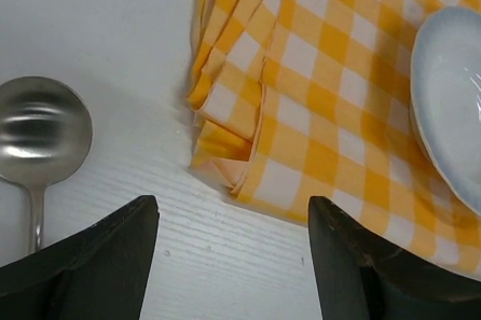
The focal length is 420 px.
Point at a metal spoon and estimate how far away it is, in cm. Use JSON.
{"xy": [32, 130], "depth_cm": 18.6}
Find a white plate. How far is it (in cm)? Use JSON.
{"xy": [479, 114], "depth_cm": 37.7}
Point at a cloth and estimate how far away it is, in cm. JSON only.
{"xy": [299, 99], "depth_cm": 28.2}
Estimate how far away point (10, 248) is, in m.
0.190
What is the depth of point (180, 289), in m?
0.226
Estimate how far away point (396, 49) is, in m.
0.345
